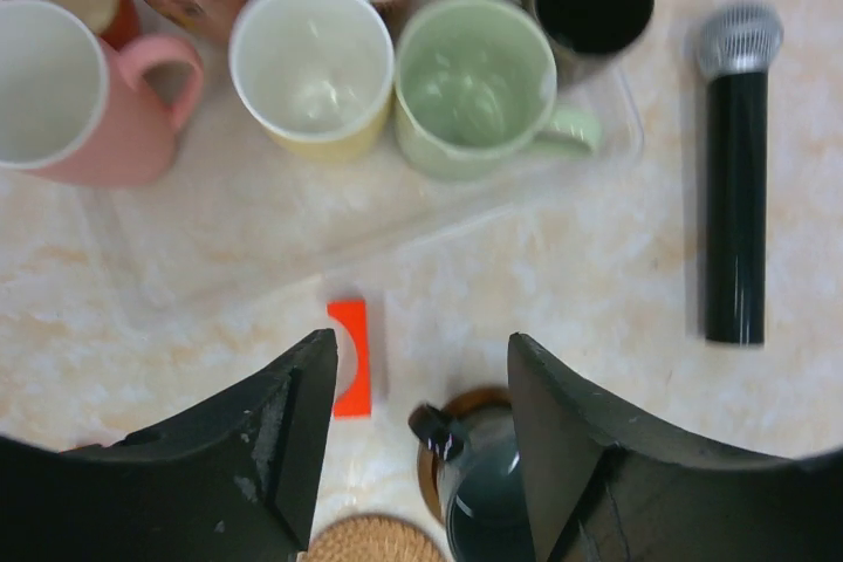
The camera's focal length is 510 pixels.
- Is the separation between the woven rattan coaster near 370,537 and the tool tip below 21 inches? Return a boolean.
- true
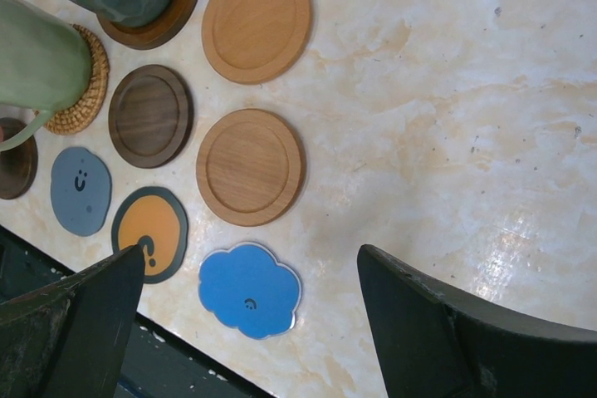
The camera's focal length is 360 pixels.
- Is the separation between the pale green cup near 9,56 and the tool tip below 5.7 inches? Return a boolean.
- false
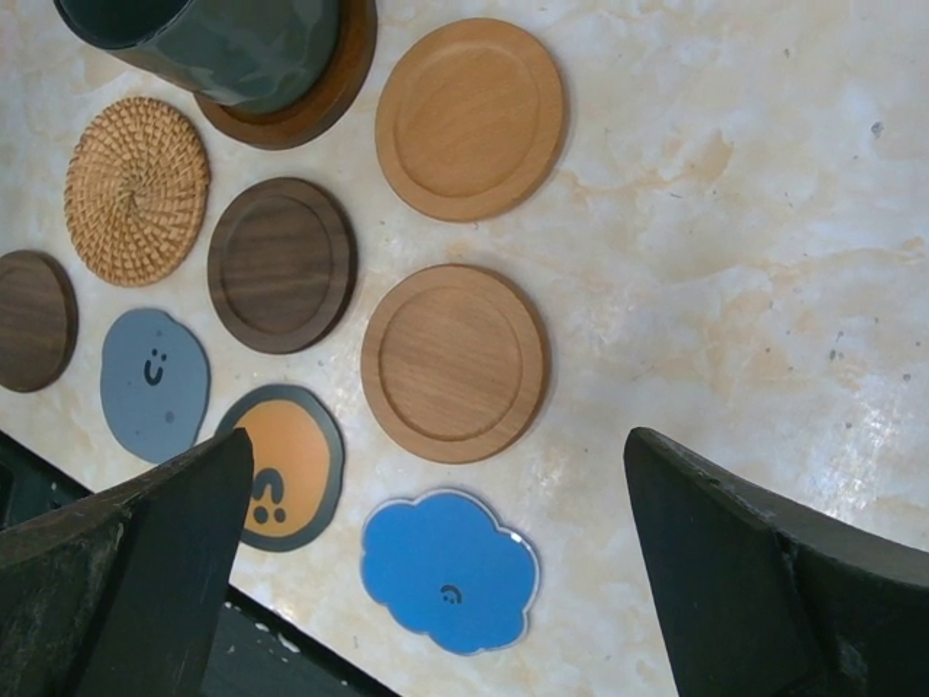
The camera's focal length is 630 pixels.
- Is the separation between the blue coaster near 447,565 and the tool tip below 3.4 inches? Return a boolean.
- false
